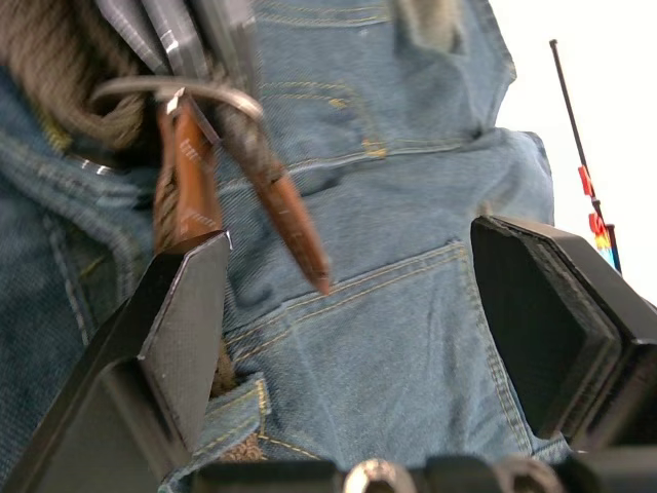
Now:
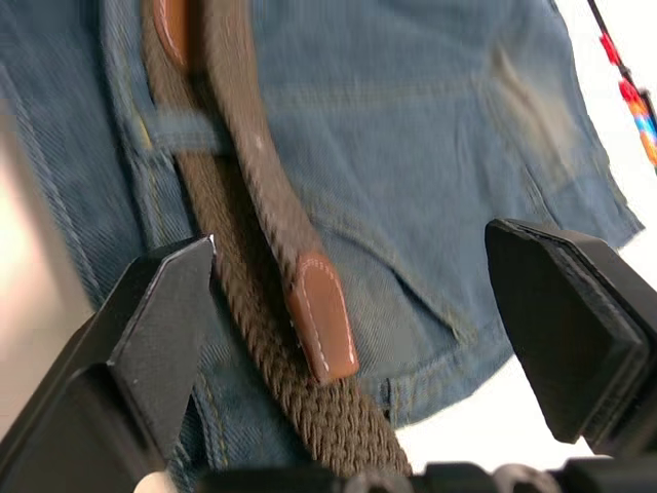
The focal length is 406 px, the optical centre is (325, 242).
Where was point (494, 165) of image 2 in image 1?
[462, 343]
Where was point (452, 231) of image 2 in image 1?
[410, 434]
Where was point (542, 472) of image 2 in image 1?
on the gripper
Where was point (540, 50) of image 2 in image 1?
[523, 199]
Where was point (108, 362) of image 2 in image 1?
on the gripper
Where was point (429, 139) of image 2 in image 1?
[402, 326]
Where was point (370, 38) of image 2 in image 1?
[359, 224]
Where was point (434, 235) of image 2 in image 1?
[391, 445]
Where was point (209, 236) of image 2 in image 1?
on the gripper
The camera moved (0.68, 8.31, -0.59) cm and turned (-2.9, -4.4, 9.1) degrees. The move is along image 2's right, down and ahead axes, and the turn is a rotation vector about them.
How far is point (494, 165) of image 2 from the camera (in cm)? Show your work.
Same point in image 1: (462, 343)
Lens distortion: small
With the camera's turn undone = (462, 343) rotated by (2.9, 4.4, -9.1) degrees = (509, 298)
Shift in y = 298 − 165 = 133 px
Pixels from centre = 298 − 242 = 56 px
Depth = (focal length × move down − pixels from centre × move ahead) ÷ shift = (406 × 8.31 − 56 × (-0.59)) ÷ 133 = (3373.86 − (-33.04)) ÷ 133 = 3406.9 ÷ 133 = 25.6 cm
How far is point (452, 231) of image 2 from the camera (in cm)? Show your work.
Same point in image 1: (410, 434)
Lens distortion: small
With the camera's turn undone = (410, 434) rotated by (2.9, 4.4, -9.1) degrees = (469, 395)
Shift in y = 395 − 231 = 164 px
Pixels from centre = 395 − 242 = 153 px
Depth = (focal length × move down − pixels from centre × move ahead) ÷ shift = (406 × 8.31 − 153 × (-0.59)) ÷ 164 = (3373.86 − (-90.27)) ÷ 164 = 3464.13 ÷ 164 = 21.1 cm
